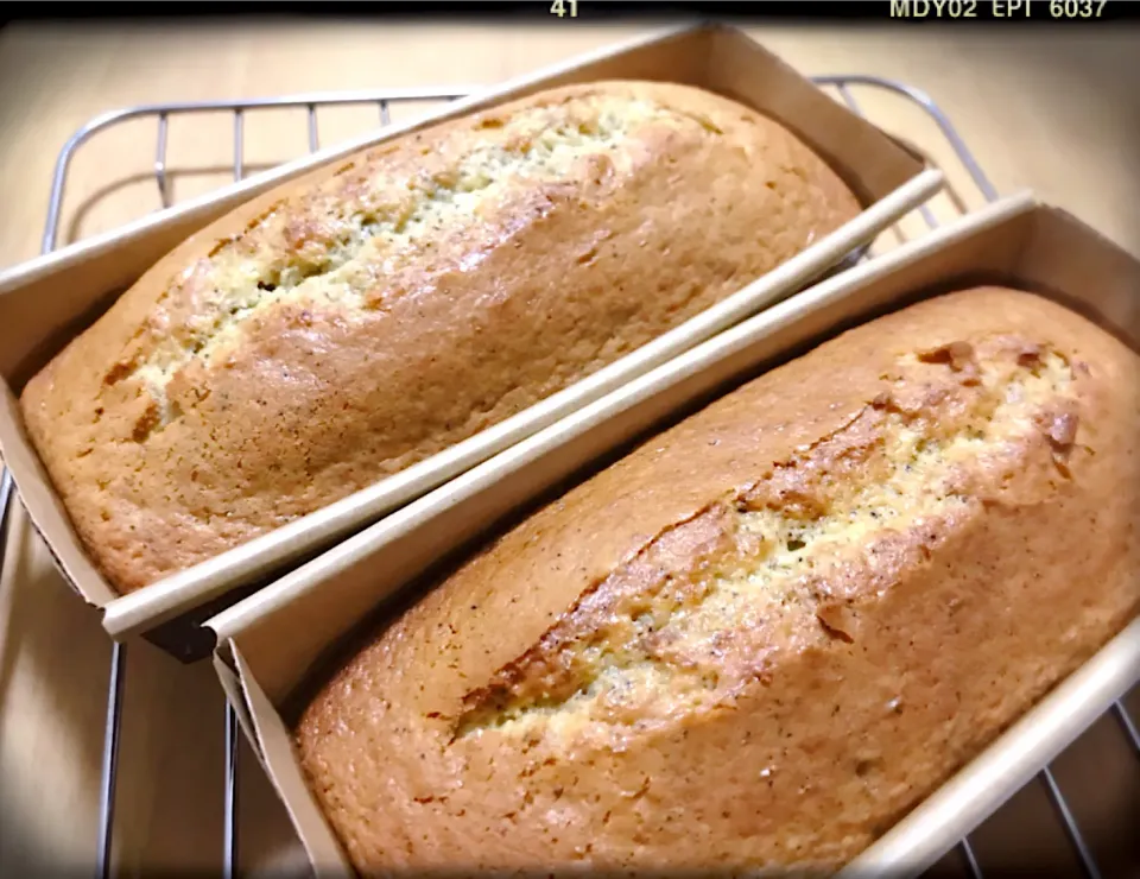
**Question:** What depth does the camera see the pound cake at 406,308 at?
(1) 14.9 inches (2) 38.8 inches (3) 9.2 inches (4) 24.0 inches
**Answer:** (3)

